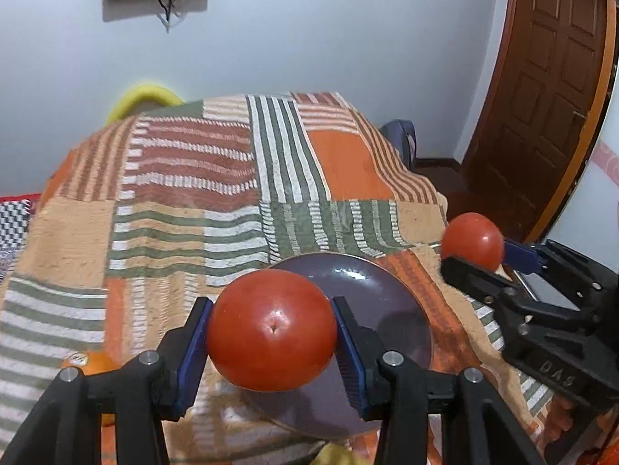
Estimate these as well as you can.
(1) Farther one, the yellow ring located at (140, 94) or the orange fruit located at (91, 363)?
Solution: yellow ring
